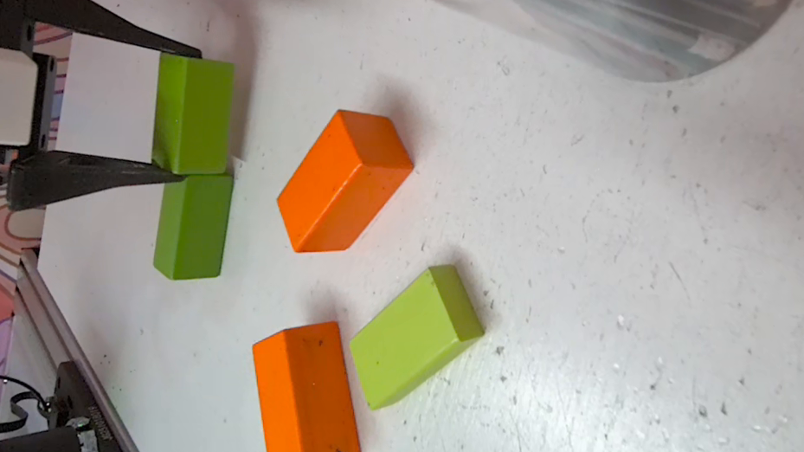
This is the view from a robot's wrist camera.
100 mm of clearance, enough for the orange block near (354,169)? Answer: yes
